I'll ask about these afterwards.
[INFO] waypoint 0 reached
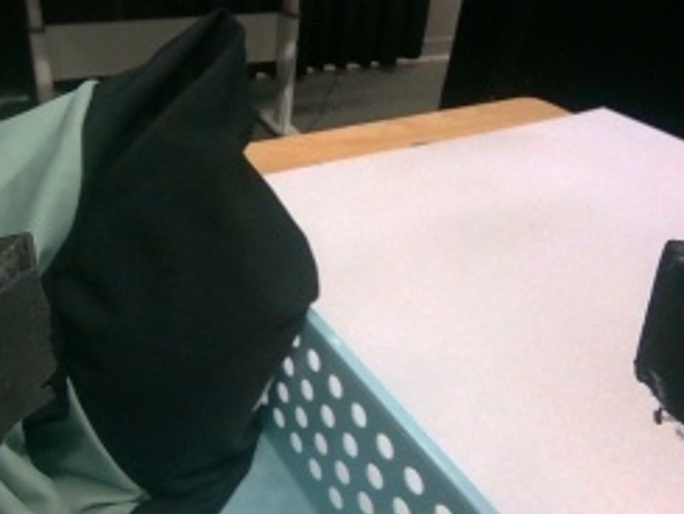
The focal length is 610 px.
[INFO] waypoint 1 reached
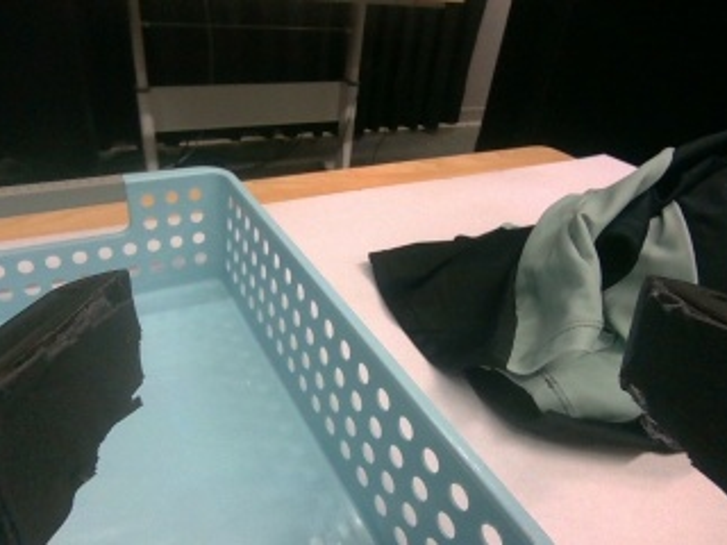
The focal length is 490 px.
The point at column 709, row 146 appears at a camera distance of thirty-two centimetres.
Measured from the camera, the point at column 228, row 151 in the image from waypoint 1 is two hundred fifteen centimetres away.
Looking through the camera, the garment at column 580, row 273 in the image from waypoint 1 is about twenty-seven centimetres away.
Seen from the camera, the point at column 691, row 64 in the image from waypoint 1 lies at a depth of one hundred nine centimetres.
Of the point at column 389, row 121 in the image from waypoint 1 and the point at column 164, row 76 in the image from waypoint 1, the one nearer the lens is the point at column 164, row 76 in the image from waypoint 1.
